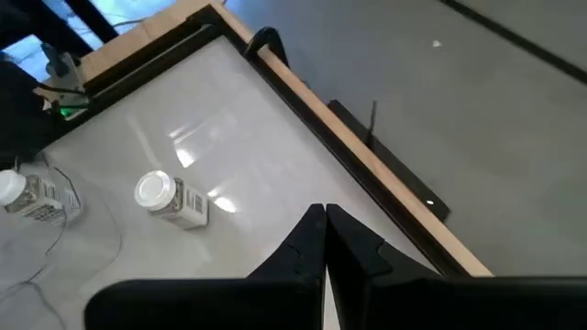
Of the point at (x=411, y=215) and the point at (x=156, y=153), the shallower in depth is the point at (x=411, y=215).
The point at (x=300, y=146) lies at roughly 44.9 cm from the camera.
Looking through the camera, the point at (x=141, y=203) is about 33.2 cm away.
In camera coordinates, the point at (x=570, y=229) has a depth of 106.0 cm.
